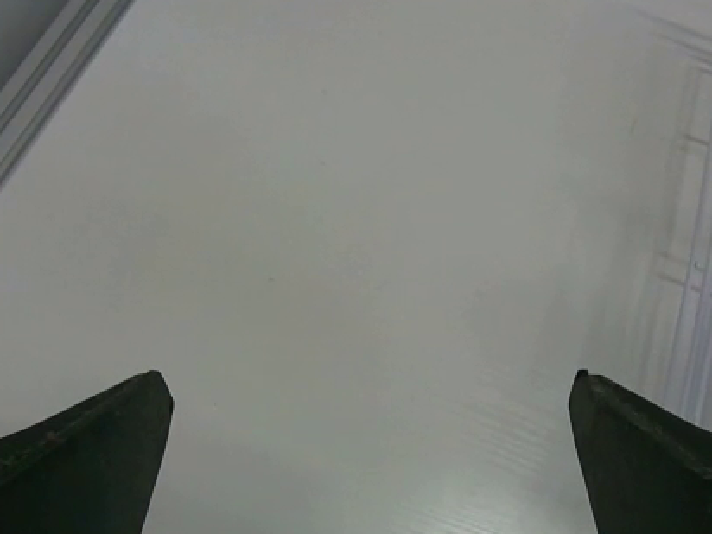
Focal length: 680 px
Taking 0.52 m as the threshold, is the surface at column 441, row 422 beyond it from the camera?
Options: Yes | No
No

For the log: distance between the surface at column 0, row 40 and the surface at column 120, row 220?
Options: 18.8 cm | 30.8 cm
18.8 cm

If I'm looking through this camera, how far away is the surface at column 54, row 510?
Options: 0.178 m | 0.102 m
0.102 m

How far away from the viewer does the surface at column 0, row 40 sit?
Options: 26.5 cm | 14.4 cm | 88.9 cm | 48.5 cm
48.5 cm

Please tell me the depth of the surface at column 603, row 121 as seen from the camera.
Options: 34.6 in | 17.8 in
17.8 in

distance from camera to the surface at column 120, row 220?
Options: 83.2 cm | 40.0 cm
40.0 cm

